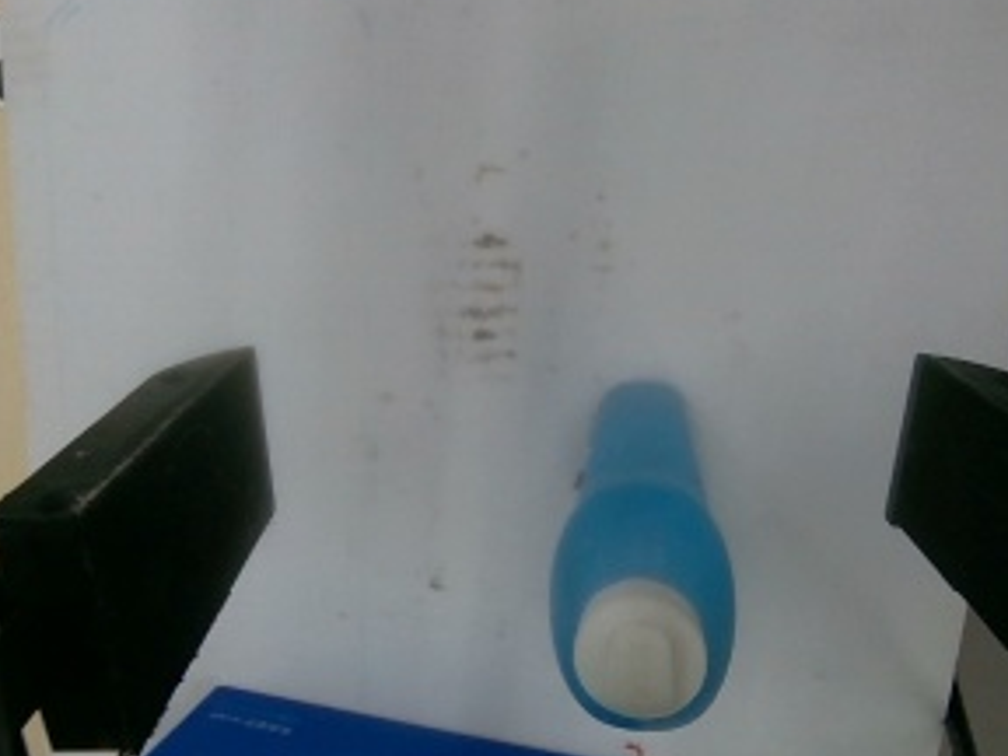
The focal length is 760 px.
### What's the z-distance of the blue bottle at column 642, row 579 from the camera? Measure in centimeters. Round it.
19 centimeters

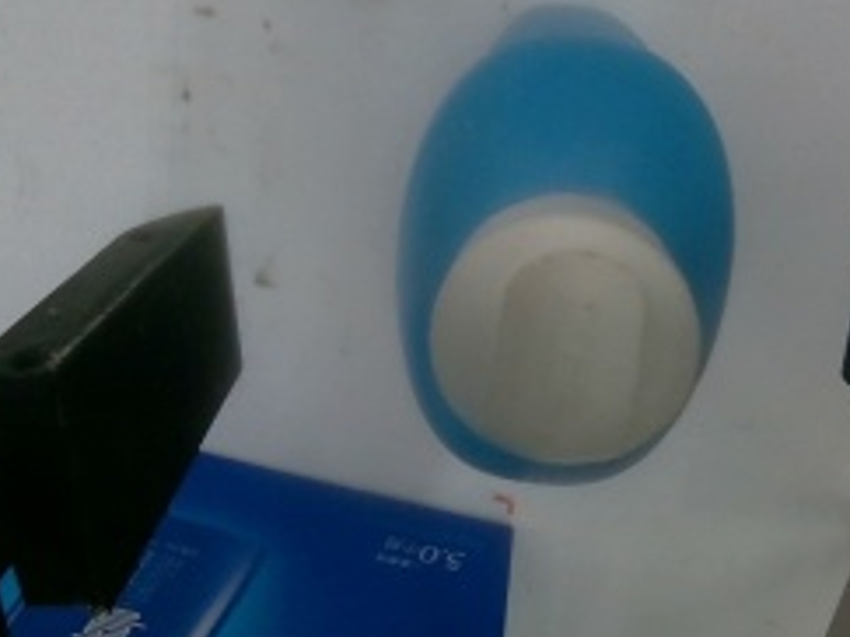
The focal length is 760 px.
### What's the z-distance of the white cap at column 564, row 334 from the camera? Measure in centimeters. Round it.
8 centimeters

